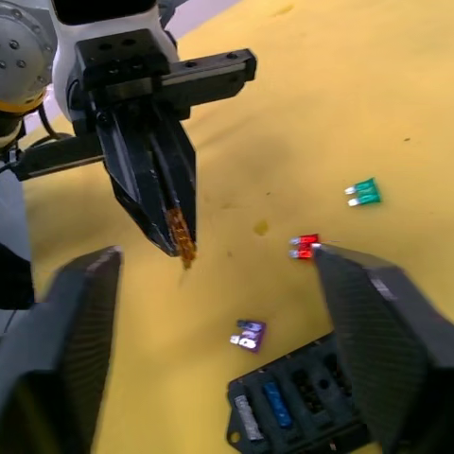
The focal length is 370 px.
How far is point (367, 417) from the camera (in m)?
0.078
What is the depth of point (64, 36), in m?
0.164
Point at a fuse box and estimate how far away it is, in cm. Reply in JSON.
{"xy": [299, 402], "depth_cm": 17.1}
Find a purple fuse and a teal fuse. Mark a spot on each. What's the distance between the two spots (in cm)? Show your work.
Purple fuse: at (249, 334), depth ≈ 22.0 cm
Teal fuse: at (363, 192), depth ≈ 24.5 cm
Difference in the image plane ≈ 11.8 cm
Depth difference = 24.5 − 22.0 = 2.5 cm
Straight-line distance = √(difference in the image plane² + depth difference²) = √(11.8² + 2.5²) = 12.1 cm
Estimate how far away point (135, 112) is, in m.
0.157
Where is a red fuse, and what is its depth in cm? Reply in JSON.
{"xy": [305, 247], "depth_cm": 23.8}
